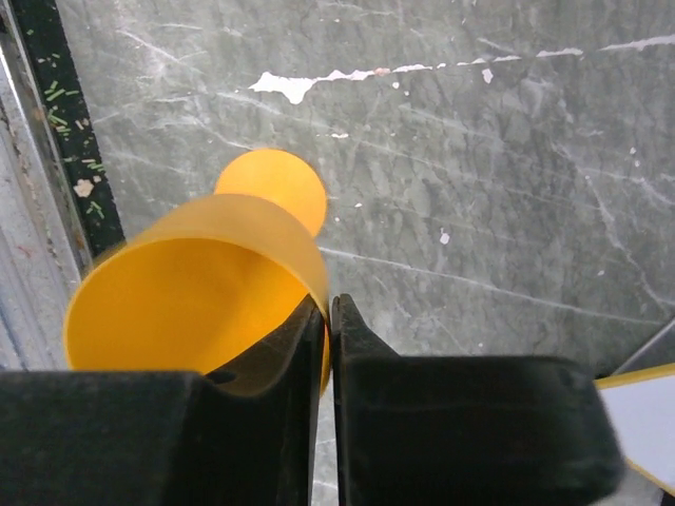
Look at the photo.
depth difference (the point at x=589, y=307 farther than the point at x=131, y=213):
2.0 in
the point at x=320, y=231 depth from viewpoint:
11.5 in
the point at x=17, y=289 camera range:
11.3 in
